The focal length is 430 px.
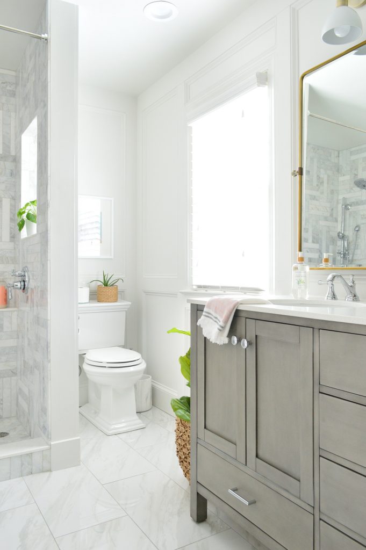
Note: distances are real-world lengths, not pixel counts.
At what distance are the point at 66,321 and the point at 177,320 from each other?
971 millimetres

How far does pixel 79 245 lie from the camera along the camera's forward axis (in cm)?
346

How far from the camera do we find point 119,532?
172 cm

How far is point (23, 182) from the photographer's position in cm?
299

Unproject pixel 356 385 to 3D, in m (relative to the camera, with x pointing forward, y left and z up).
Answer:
(1.11, -0.44, -0.28)

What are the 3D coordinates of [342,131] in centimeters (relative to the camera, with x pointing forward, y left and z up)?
(182, -67, 60)

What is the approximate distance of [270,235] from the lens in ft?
7.43

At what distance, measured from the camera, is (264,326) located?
141cm

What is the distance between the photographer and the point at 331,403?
3.87 feet

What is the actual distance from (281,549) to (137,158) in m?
3.05

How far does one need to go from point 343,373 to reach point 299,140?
4.21ft

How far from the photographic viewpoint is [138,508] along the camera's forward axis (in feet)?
6.20

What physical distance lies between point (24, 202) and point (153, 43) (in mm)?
1355

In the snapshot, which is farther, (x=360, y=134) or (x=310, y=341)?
(x=360, y=134)

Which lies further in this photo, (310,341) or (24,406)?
(24,406)

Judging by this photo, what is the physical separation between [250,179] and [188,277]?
0.85m

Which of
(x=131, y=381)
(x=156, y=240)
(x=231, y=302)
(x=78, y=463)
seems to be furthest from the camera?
(x=156, y=240)

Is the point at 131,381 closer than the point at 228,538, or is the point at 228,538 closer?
the point at 228,538

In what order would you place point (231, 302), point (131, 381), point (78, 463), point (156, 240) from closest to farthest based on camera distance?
point (231, 302), point (78, 463), point (131, 381), point (156, 240)

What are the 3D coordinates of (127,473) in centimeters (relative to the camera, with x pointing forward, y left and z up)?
(222, 28, -102)

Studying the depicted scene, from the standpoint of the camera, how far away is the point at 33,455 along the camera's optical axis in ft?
7.29

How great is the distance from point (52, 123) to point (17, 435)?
184 centimetres

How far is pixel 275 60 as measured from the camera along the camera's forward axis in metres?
2.21
